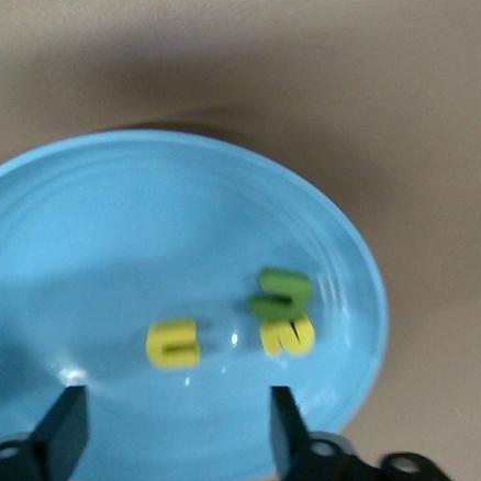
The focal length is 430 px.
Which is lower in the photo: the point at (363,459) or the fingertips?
the point at (363,459)
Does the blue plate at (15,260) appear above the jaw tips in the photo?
yes
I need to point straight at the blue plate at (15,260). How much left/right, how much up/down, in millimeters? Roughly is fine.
left by 70 / up by 53
